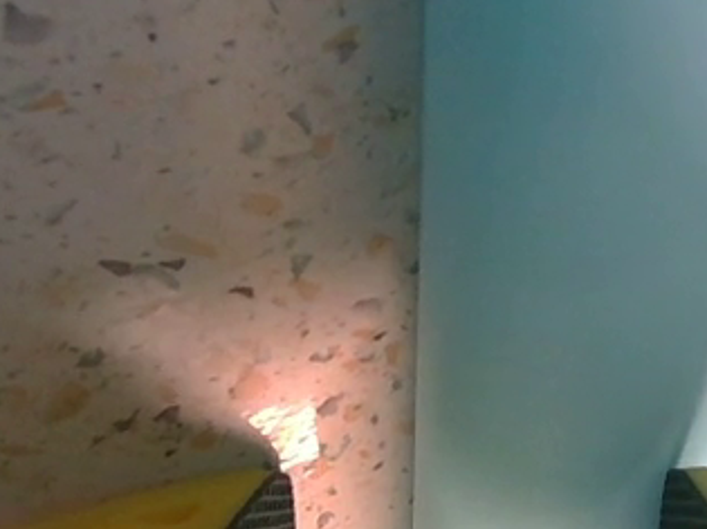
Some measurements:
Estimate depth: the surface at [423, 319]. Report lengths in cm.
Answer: 9.1 cm
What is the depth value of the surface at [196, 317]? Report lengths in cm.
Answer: 8.0 cm
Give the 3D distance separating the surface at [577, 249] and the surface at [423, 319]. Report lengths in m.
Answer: 0.018 m
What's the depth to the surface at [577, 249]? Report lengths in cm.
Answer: 8.9 cm
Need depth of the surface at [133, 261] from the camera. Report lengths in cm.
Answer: 7.4 cm
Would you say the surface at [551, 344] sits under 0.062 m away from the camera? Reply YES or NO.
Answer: NO
